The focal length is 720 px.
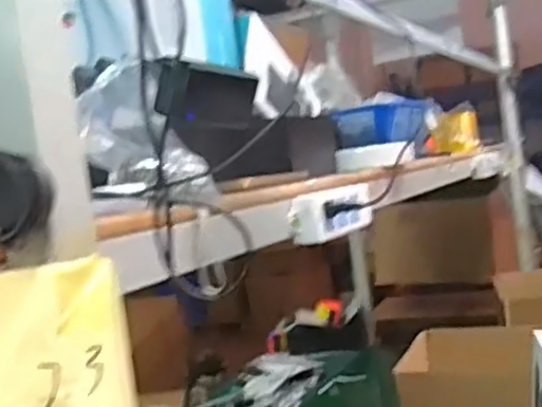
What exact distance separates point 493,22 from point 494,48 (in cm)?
7.8

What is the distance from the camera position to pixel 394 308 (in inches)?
109.62

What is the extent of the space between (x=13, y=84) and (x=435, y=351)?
109.2 cm

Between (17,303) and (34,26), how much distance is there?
158mm

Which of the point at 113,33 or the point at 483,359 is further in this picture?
the point at 483,359

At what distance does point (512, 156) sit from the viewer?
2200 mm

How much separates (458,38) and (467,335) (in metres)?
1.259

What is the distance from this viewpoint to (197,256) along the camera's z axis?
607mm

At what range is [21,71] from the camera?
1.402ft

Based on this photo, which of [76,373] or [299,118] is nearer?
[76,373]

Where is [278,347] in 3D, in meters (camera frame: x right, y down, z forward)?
(0.027, 0.515, 2.593)

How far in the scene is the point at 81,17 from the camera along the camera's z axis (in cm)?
80.8

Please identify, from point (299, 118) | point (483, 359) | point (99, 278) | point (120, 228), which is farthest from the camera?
point (483, 359)

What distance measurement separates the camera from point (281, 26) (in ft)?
7.668

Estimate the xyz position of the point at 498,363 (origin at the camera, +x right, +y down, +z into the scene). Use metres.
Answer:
(0.414, 0.291, 1.291)

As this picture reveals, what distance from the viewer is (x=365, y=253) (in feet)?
8.692

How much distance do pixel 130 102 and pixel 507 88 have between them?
1788 mm

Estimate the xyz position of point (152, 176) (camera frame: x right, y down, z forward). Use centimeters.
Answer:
(-11.2, -2.6, 70.2)

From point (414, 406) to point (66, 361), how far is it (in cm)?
76.0

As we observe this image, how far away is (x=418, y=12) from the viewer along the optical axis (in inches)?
91.85

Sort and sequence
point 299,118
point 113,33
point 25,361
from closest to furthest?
point 25,361 → point 113,33 → point 299,118

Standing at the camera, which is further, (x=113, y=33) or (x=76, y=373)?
(x=113, y=33)

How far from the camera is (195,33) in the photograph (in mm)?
782
